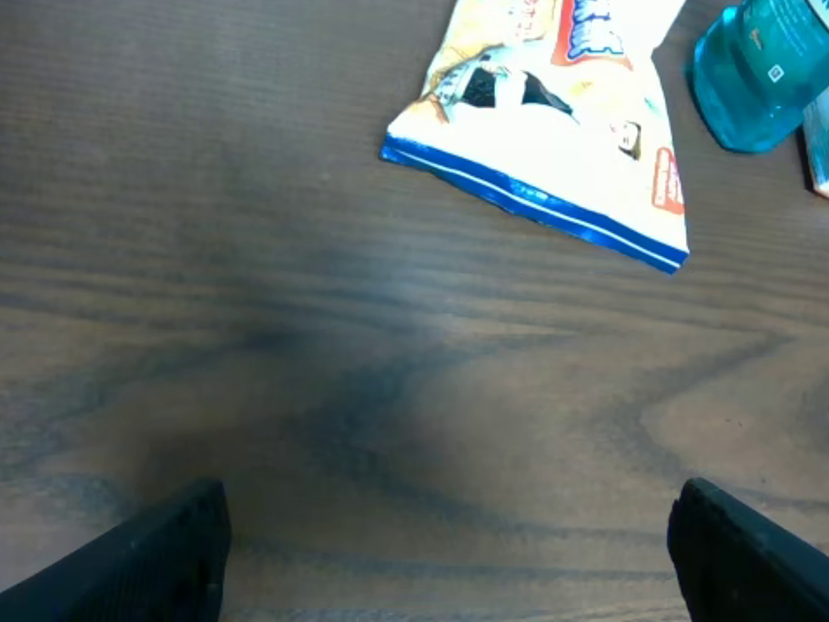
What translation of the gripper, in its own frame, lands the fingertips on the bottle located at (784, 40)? right by 15.6 cm, then up by 7.0 cm, then forward by 21.5 cm
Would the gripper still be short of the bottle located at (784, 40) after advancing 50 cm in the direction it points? no
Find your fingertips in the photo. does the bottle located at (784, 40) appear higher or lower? higher
